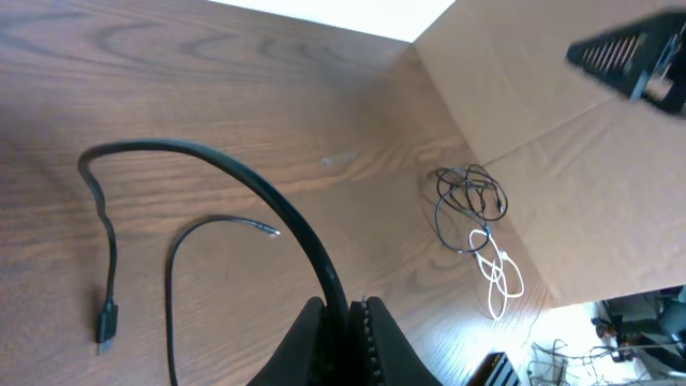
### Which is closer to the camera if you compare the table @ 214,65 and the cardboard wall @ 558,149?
Of the table @ 214,65 and the cardboard wall @ 558,149, nearest the camera position is the table.

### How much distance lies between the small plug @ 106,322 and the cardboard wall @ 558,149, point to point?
The cardboard wall @ 558,149 lies at a distance from the small plug @ 106,322 of about 89.7 cm.

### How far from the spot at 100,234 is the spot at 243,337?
The real-world distance between the spot at 243,337 and the spot at 100,234 is approximately 17.5 cm.

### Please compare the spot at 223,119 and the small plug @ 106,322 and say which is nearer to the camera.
Comparing the spot at 223,119 and the small plug @ 106,322, the smaller distance from the camera belongs to the small plug @ 106,322.

